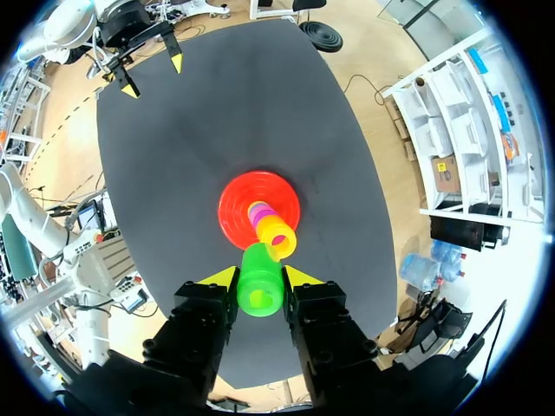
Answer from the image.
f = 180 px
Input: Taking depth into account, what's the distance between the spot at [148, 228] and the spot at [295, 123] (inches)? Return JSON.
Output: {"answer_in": 16.7}
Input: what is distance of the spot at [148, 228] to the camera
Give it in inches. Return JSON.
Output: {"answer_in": 14.5}
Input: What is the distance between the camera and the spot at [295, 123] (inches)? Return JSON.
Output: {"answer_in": 15.3}
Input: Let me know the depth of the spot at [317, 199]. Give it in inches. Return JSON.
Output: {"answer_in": 15.8}
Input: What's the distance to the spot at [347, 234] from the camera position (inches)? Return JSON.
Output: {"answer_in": 16.3}
